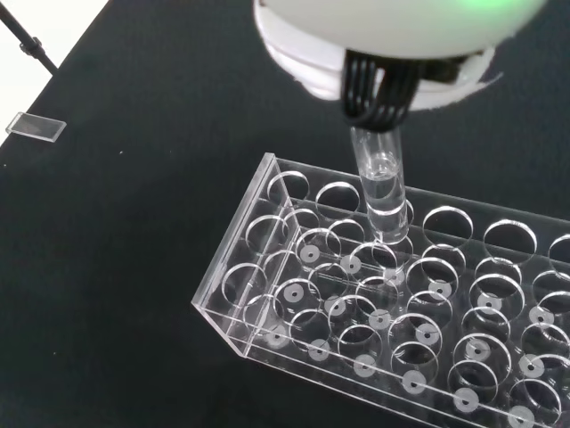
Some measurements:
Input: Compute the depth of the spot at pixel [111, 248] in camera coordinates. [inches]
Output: 13 inches.
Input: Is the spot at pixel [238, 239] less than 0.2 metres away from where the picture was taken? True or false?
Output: False.
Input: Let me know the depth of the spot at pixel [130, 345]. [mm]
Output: 299 millimetres.
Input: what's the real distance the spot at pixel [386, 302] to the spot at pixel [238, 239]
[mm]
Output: 88 millimetres.
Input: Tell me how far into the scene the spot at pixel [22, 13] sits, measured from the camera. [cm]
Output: 169 centimetres.
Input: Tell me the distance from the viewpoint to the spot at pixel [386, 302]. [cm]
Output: 28 centimetres.
